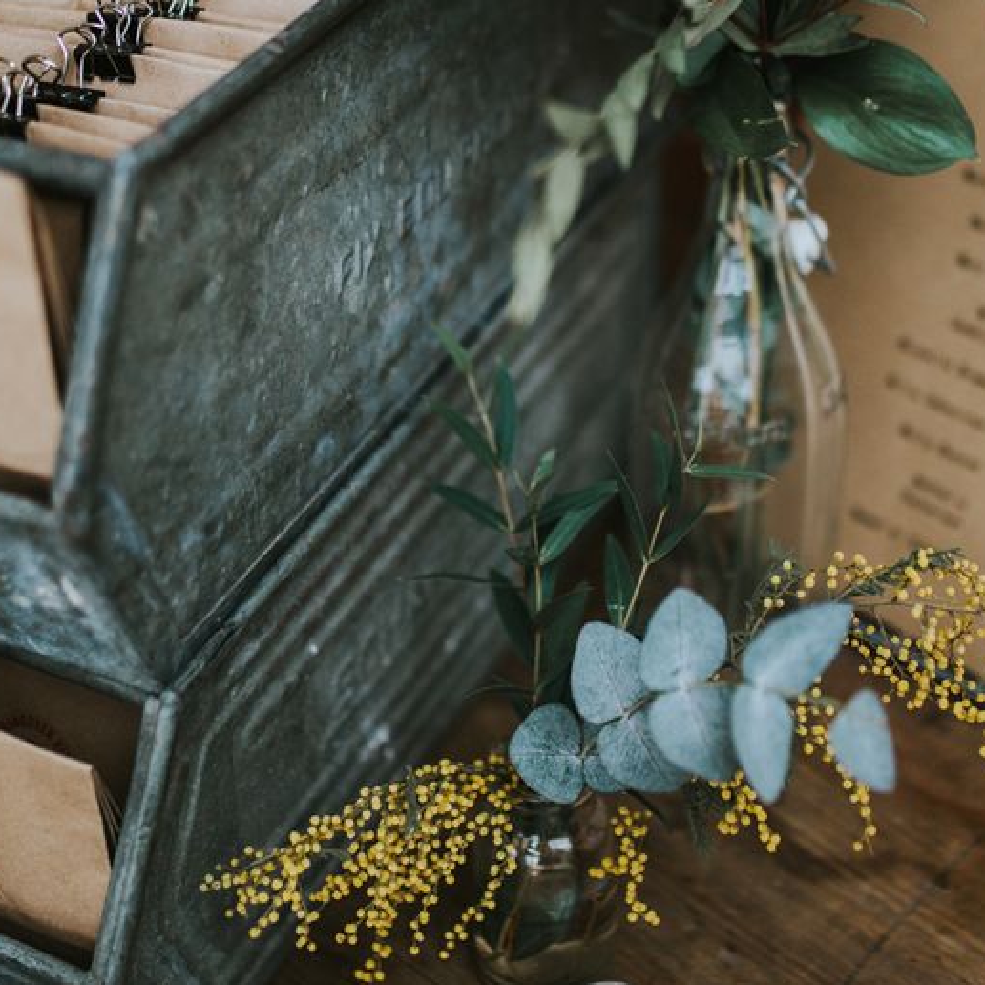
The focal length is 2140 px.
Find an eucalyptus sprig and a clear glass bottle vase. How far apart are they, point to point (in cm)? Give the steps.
Eucalyptus sprig: pixel (560, 529), depth: about 72.8 cm
Clear glass bottle vase: pixel (753, 382), depth: about 83.8 cm
Difference in the image plane: about 9.9 cm
Depth difference = 83.8 - 72.8 = 11.0 cm
Straight-line distance = sqrt(difference in the image plane^2 + depth difference^2) = sqrt(9.9^2 + 11.0^2) = 14.8 cm
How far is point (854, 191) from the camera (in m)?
0.863
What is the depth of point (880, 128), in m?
0.738
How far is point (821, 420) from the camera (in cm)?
86.6
